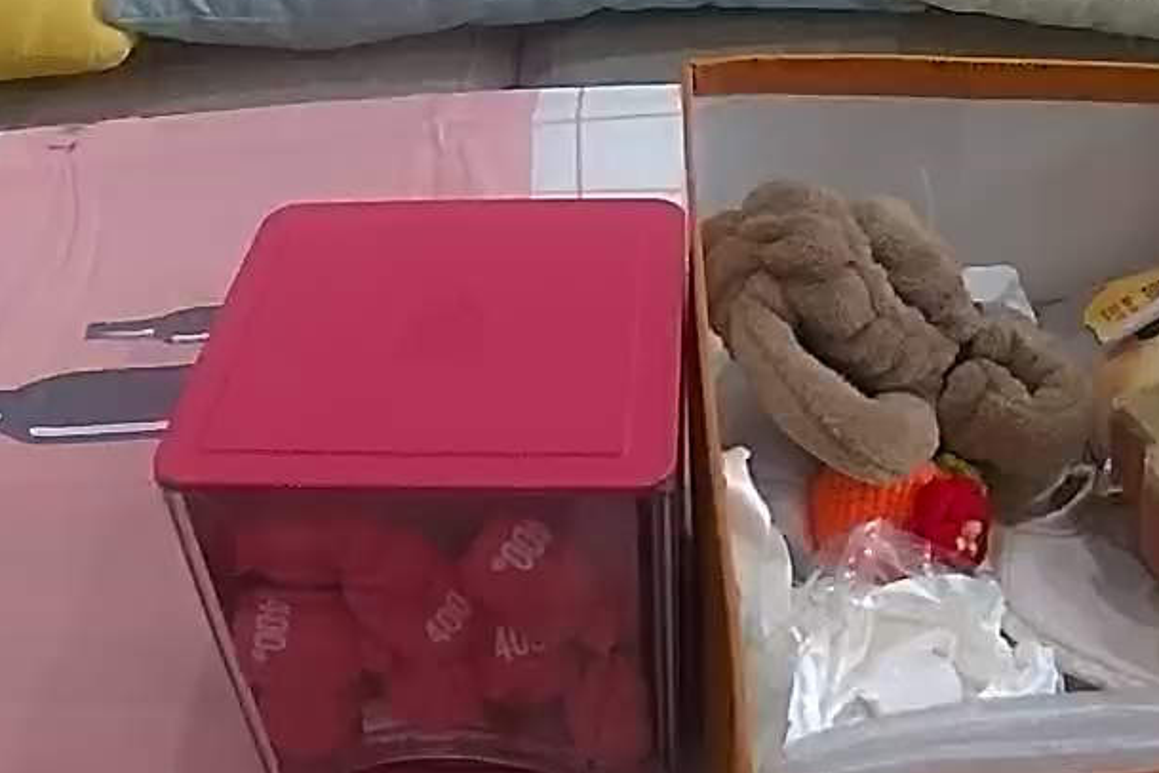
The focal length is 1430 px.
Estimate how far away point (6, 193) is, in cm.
62.7
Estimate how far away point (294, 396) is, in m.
0.321
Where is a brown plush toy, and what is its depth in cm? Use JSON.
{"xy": [847, 317], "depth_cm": 38.6}
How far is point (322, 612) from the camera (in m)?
0.337
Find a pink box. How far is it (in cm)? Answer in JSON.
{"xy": [425, 436], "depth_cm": 31.1}
